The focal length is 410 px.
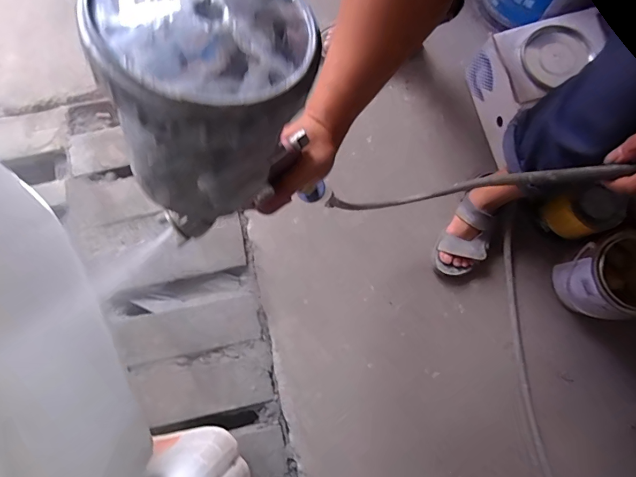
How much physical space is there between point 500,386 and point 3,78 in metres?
1.365

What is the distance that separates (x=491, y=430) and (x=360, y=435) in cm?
27.9

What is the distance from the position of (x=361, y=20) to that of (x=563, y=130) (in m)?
0.410

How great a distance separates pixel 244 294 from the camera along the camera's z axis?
0.908m

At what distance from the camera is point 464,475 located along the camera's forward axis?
0.828 m

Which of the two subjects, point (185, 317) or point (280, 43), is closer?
point (280, 43)

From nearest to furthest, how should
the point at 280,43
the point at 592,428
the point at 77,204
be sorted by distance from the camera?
the point at 280,43 < the point at 592,428 < the point at 77,204

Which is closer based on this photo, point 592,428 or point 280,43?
point 280,43

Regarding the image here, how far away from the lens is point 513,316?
2.898 feet

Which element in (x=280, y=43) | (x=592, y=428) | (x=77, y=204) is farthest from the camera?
(x=77, y=204)

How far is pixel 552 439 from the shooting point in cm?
84.8

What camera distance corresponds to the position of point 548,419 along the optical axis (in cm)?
85.9

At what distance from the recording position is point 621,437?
826 mm

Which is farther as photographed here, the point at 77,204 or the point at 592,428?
the point at 77,204

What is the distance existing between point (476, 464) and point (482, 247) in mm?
446

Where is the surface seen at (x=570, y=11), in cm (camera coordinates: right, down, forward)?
(53.6, -48.2, 87.0)

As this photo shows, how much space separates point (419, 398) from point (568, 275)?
0.396 metres

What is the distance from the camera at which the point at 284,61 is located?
17.4 cm

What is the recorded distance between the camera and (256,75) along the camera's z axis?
16.6 centimetres

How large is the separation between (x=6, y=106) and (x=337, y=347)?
977 millimetres

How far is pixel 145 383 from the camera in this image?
0.852 meters

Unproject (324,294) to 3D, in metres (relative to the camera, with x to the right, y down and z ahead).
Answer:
(0.015, 0.123, 0.902)

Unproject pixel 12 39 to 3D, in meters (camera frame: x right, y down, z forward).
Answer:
(-0.764, -0.498, 1.025)
